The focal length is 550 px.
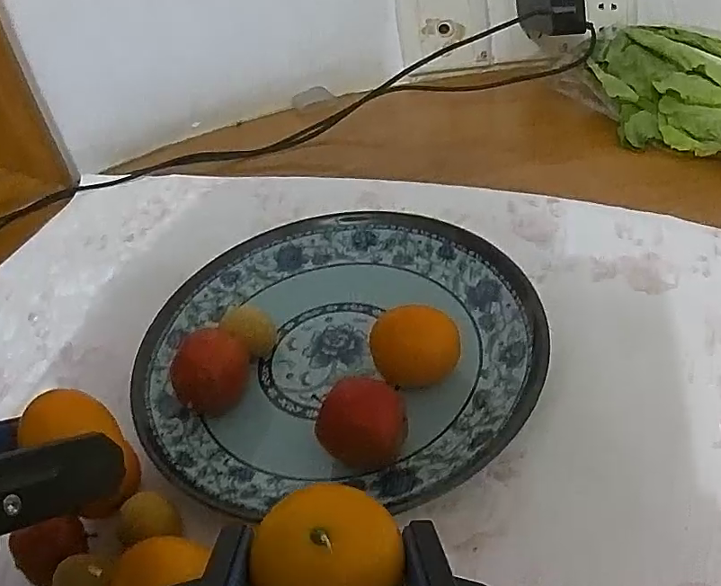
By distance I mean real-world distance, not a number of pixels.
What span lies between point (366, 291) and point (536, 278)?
8.3cm

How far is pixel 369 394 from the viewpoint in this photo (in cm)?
18.1

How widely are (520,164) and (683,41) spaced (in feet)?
0.640

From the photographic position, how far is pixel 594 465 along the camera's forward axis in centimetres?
18.1

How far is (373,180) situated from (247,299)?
14.0 cm

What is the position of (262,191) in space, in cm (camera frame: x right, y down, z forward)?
(-6.7, -7.2, 38.0)

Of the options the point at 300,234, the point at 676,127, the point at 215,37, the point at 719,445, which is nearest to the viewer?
the point at 719,445

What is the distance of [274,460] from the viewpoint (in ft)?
0.651

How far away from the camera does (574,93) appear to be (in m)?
0.400

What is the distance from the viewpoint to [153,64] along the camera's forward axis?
0.444m

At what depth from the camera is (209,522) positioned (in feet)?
0.608

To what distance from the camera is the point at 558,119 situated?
1.351 ft

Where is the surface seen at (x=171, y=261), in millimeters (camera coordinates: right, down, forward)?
(-114, -21, 324)

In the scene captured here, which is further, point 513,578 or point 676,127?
point 676,127

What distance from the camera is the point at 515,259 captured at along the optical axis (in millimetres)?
277

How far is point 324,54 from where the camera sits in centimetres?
48.2

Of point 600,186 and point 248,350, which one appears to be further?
point 600,186

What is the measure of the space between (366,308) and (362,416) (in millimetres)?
85

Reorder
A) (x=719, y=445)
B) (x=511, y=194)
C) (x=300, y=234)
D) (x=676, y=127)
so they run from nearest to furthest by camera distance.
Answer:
1. (x=719, y=445)
2. (x=300, y=234)
3. (x=511, y=194)
4. (x=676, y=127)

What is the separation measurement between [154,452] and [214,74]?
38.5cm

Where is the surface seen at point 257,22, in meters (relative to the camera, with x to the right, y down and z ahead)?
(-0.087, -0.246, 0.450)

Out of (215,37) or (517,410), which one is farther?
(215,37)

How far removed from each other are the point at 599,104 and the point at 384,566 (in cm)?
40.0
